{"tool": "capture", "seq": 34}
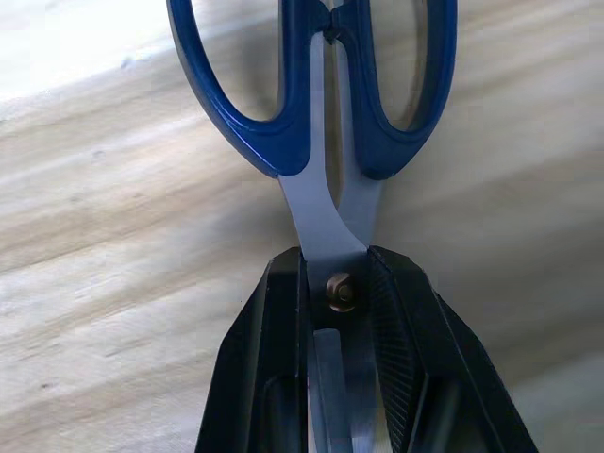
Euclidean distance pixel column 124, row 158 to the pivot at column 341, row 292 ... 0.085 m
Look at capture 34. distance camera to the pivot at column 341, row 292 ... 0.090 m
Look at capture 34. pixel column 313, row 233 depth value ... 0.092 m
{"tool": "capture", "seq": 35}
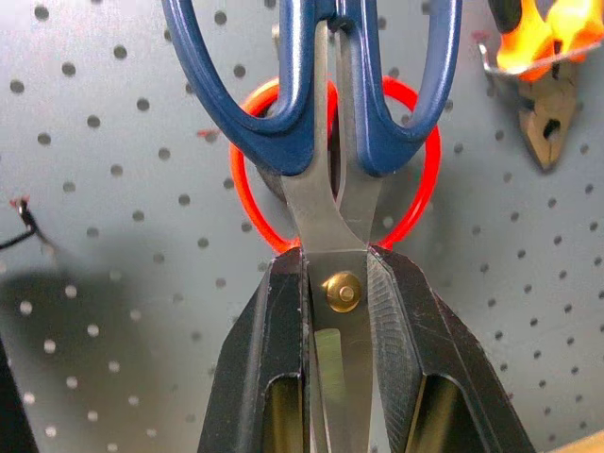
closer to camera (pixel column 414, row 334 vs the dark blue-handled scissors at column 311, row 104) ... pixel column 414, row 334
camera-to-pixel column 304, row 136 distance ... 0.087 m
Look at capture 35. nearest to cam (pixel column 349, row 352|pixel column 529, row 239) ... pixel column 349, row 352
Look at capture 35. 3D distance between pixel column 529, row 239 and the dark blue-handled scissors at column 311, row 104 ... 0.218 m
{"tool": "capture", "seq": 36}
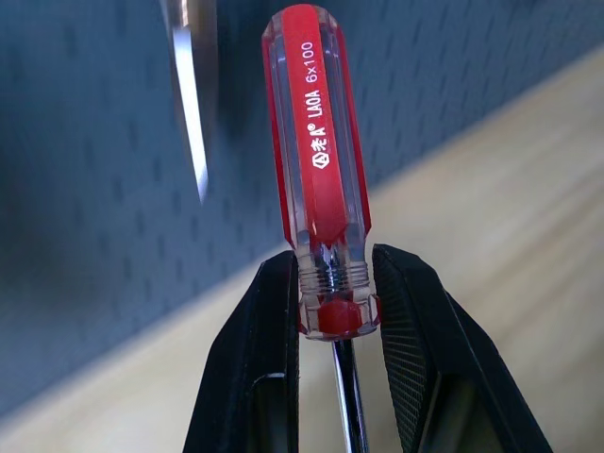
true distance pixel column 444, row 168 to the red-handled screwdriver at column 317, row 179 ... 0.248 m
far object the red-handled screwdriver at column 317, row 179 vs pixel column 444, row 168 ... pixel column 444, row 168
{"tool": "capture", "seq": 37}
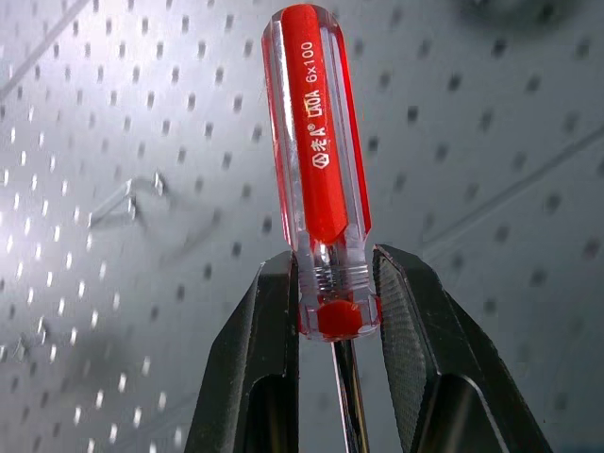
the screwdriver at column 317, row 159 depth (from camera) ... 0.097 m
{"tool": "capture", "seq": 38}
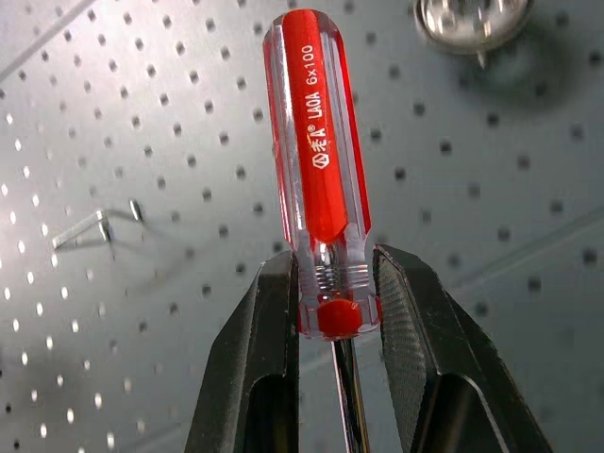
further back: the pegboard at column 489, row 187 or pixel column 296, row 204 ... the pegboard at column 489, row 187
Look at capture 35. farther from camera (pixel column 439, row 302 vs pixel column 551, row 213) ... pixel column 551, row 213
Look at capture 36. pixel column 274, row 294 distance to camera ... 0.081 m
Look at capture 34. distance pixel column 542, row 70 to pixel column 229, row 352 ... 0.136 m
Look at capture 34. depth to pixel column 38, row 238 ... 0.119 m
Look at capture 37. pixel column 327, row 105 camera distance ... 0.099 m
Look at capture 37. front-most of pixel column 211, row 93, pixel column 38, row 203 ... pixel column 211, row 93
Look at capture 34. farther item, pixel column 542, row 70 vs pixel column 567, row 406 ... pixel column 542, row 70
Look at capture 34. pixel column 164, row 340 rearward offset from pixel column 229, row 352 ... 0.046 m
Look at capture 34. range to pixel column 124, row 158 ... 0.124 m
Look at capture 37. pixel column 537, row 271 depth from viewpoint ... 0.178 m
